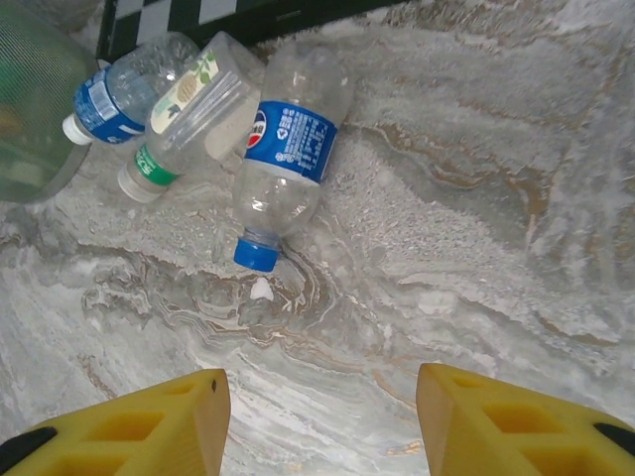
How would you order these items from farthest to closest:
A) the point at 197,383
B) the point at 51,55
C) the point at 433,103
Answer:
the point at 51,55
the point at 433,103
the point at 197,383

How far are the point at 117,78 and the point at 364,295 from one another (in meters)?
0.281

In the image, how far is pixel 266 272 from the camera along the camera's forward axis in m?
0.276

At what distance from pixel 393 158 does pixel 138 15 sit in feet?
0.975

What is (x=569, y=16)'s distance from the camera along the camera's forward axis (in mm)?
238

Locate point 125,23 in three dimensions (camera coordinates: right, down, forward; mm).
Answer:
(-193, -215, 383)

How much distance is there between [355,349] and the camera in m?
0.262

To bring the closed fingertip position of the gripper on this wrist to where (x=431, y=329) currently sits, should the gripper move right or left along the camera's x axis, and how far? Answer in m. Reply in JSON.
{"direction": "right", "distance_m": 0.069}

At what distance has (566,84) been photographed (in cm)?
23.2

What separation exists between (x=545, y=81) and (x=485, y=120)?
0.040 metres

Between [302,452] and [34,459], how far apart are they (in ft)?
0.794

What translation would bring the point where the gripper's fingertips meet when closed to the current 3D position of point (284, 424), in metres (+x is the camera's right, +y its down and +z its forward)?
(-0.026, 0.098, 0.182)

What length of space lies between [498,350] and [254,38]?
31.5cm

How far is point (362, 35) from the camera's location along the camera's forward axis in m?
0.303

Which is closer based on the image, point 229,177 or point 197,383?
point 197,383

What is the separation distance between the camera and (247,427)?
0.289 metres

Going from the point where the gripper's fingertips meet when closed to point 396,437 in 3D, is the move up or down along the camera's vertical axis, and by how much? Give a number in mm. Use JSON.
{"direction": "down", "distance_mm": 89}

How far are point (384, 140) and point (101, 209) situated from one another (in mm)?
313

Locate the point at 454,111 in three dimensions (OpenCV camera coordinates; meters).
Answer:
(0.092, -0.086, 0.260)

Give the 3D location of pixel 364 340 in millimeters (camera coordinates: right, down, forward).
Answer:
(31, 69, 261)

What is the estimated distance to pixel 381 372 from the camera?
25.2cm

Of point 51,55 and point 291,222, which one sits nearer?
point 291,222

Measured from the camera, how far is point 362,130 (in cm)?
28.8

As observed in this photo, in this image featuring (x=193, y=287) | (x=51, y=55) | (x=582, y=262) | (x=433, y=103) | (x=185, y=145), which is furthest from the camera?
(x=51, y=55)

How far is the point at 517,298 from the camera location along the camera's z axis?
0.224 metres

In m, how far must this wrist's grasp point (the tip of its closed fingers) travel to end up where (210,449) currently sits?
0.028

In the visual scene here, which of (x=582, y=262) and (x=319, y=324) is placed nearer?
(x=582, y=262)
